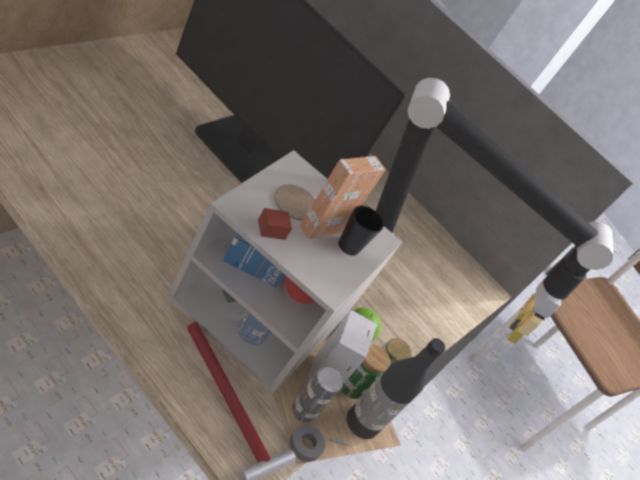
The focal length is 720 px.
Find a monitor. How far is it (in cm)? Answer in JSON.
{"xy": [284, 85], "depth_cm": 171.0}
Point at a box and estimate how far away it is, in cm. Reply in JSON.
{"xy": [341, 196], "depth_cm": 126.8}
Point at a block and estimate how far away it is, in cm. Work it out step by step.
Position in the image: (274, 224)
Edge pixels: (258, 221), (291, 226)
Apparent size = √((291 − 258)² + (226 − 221)²) = 33 px
Physical size ≈ 6.1 cm
Depth = focal length × physical size ÷ apparent size = 720 × 6.1 ÷ 33 = 133.1 cm
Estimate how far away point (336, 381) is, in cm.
135.6
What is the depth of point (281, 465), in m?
1.324
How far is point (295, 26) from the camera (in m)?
1.629
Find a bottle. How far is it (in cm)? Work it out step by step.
Position in the image: (392, 392)
Edge pixels: (383, 372), (411, 401)
Apparent size = √((411 − 383)² + (401 − 372)²) = 40 px
Physical size ≈ 7.4 cm
Depth = focal length × physical size ÷ apparent size = 720 × 7.4 ÷ 40 = 133.2 cm
